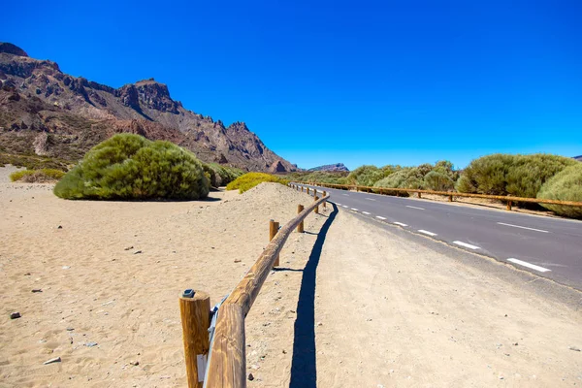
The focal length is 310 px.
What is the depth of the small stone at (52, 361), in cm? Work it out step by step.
Endpoints: (43, 363), (61, 358)
Actual size ≈ 16.4 cm
Size in pixels = √((61 - 43)² + (363 - 358)²) = 19 px
Depth = focal length · actual size / size in pixels = 310 · 16.4 / 19 = 267.6 cm
